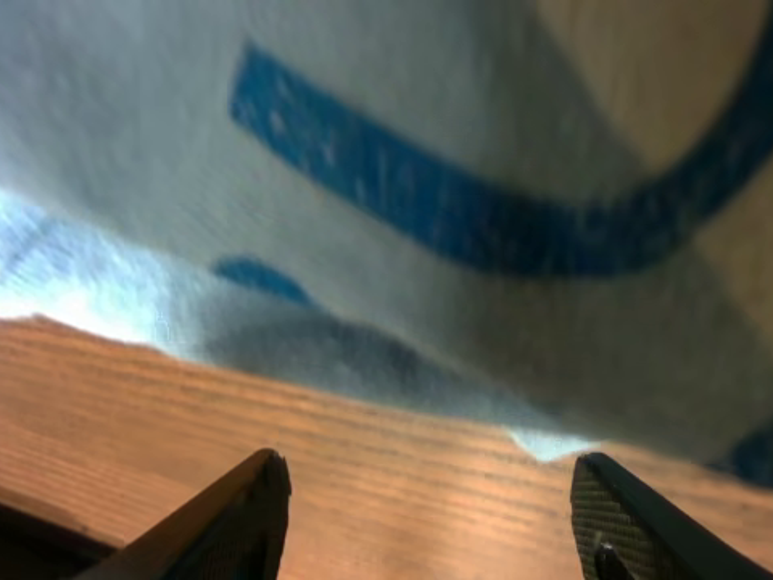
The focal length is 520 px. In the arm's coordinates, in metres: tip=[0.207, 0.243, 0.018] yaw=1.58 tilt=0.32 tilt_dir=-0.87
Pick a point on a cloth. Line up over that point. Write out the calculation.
Cloth: pixel (564, 215)
Where the gripper would land: (462, 366)
Gap right in the image ~ 0.016 m
Gap up in the image ~ 0.039 m
Image right, in the arm's axes = (cos(yaw), sin(yaw)) = (cos(1.58), sin(1.58)) = (-0.009, 1.000)
Image up, in the arm's axes = (-sin(yaw), cos(yaw)) = (-1.000, -0.009)
Move = gap right * image right + gap up * image up = 0.016 * (-0.009, 1.000) + 0.039 * (-1.000, -0.009) = (-0.039, 0.016) m
Target = tip + move = (0.207, 0.243) + (-0.039, 0.016) = (0.168, 0.259) m
Length of the move = sqrt((-0.039)**2 + 0.016**2) = 0.042 m
Lined up before moving (within 0.02 m)? 0.042 >= 0.02, so no
